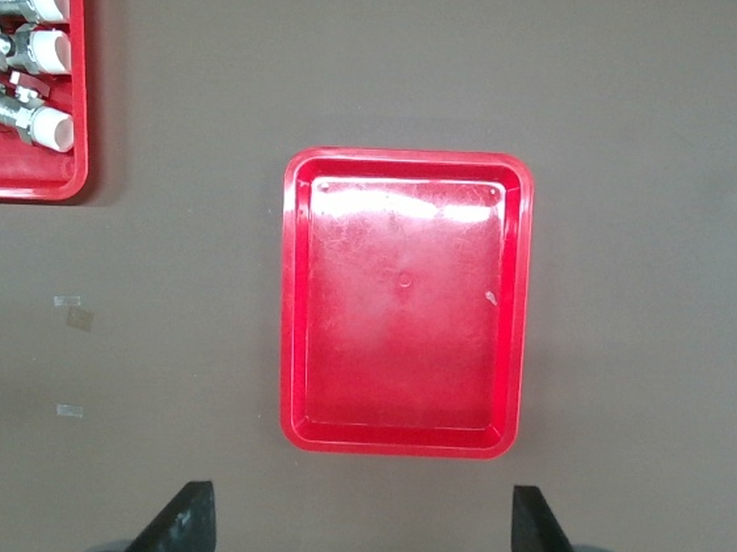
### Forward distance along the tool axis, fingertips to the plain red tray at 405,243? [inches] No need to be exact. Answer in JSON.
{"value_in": 17}

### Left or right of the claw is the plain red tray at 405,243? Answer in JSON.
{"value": "right"}

